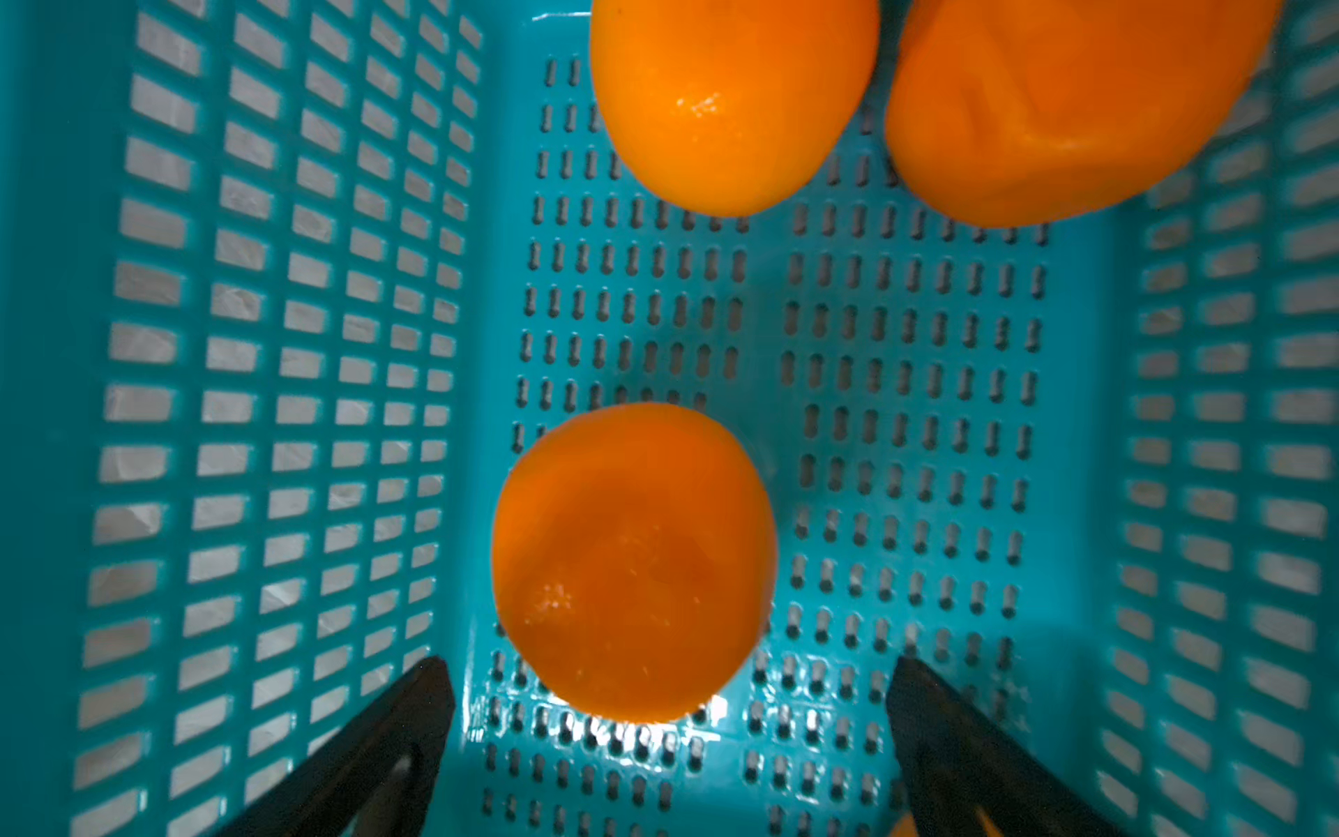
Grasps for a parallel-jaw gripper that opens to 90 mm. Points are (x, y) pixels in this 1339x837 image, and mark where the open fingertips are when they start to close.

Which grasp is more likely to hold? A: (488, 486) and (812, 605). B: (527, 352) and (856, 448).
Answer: A

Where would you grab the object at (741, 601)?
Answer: [[523, 412], [776, 663]]

